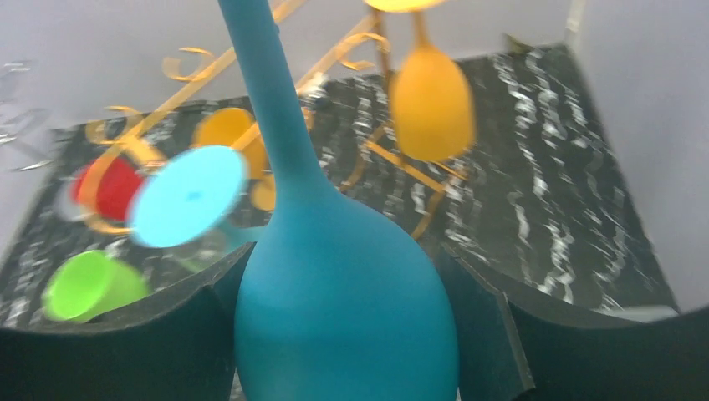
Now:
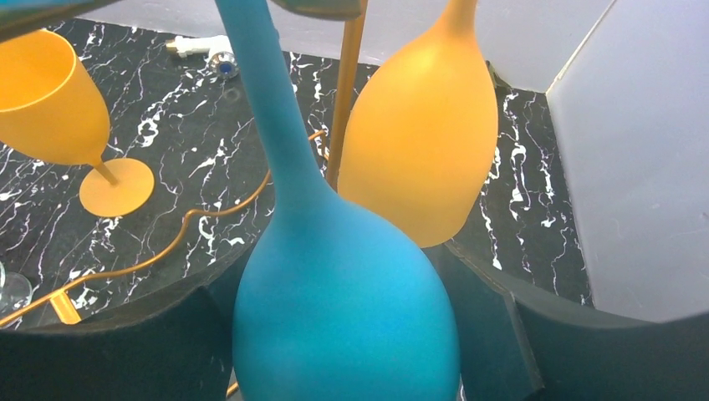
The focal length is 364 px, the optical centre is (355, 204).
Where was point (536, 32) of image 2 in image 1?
out of view
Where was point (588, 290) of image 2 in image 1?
[627, 187]
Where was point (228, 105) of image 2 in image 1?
[322, 126]
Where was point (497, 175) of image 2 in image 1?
[534, 120]
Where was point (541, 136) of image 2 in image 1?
[566, 77]
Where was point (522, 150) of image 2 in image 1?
[554, 96]
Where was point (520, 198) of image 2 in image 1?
[557, 132]
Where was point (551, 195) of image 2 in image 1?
[584, 123]
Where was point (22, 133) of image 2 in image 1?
hidden
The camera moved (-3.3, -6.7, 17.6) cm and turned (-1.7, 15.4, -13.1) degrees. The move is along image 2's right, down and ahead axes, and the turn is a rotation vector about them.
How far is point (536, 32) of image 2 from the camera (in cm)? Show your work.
In image 1: out of view, so can't triangulate
Depth by eye ~ 48.2 cm
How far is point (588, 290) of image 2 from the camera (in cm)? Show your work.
In image 1: (627, 187)
Lens distortion: small
Corrected for the turn = (627, 187) rotated by (1.7, -15.4, 13.1) degrees = (496, 223)
Disparity in x = 496 - 588 = -92 px
Pixels from centre = 496 - 355 = 141 px
Depth = (focal length * move right - pixels from centre * move ahead) / disparity = (364 * (-3.3) - 141 * 17.6) / (-92) = (-1201.2 - 2481.6) / (-92) = -3682.8 / (-92) = 40.0 cm
